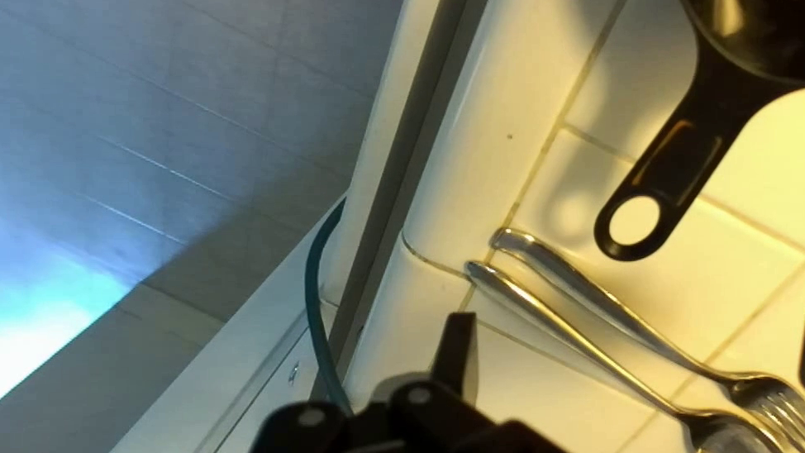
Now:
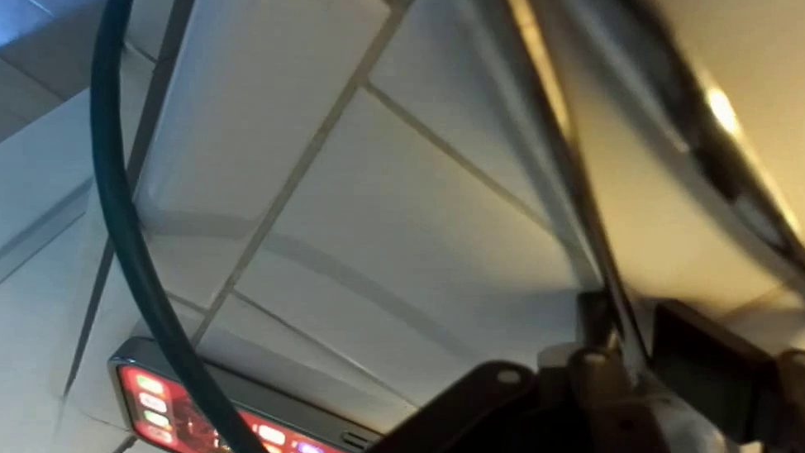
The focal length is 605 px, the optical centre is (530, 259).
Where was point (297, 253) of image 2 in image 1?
hidden
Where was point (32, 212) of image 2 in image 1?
[221, 406]
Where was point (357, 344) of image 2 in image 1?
hidden
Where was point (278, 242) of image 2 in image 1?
hidden
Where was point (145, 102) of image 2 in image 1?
[334, 330]
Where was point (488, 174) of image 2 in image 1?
[528, 343]
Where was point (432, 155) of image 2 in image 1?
[499, 339]
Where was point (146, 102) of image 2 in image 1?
[334, 329]
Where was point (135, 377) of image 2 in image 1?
out of view
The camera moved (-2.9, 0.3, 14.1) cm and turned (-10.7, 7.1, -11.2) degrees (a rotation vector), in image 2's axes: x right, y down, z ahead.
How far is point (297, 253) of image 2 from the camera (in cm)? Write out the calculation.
Match in image 1: hidden, so can't triangulate
Depth ≈ 18.7 cm
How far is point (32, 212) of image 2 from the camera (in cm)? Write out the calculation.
Match in image 1: (221, 406)
Lens distortion: small
Without the rotation = (221, 406) rotated by (10.7, -7.1, 11.2) degrees = (113, 224)
Parallax in x = 113 − 32 = 81 px
Pixels from centre = 113 − 530 = -417 px
Depth = (focal length × move right − pixels from centre × move ahead) / parallax = (605 × (-2.9) − (-417) × 14.1) / 81 = (-1754.5 − (-5879.7)) / 81 = 4125.2 / 81 = 50.9 cm
